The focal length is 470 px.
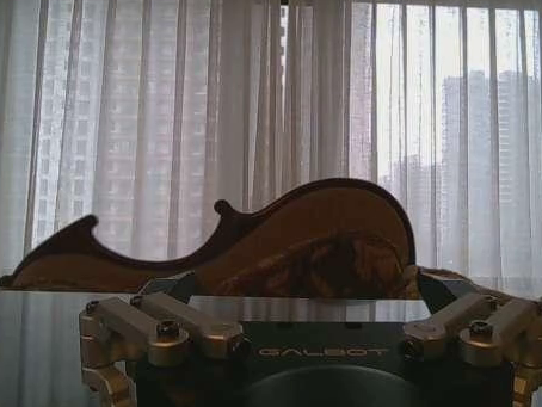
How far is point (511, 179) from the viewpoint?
8.390 feet

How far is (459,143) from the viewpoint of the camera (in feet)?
8.416

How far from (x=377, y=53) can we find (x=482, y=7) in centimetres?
67.7

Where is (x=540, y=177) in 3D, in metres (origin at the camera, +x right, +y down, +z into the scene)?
(1.514, -0.148, 2.563)

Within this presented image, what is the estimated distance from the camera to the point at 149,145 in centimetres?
253.6

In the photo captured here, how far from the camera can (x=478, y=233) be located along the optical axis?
254.7cm

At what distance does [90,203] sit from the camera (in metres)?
2.525

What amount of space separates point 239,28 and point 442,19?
3.817ft

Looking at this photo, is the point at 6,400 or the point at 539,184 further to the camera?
the point at 539,184

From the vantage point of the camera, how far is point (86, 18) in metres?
2.547

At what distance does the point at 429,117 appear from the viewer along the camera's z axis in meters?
2.577

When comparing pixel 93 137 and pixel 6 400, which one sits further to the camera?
pixel 93 137

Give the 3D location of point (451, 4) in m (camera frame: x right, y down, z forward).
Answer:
(1.046, -1.153, 2.589)

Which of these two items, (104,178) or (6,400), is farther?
(104,178)

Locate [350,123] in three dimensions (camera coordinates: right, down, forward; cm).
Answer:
(44.7, -45.0, 258.6)

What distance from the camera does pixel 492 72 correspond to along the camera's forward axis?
101.32 inches

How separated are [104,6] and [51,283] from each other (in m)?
1.621

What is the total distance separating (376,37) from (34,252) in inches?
80.67

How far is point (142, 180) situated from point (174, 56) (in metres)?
0.706

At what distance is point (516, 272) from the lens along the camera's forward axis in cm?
254.3

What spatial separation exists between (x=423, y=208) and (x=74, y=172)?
6.244 ft
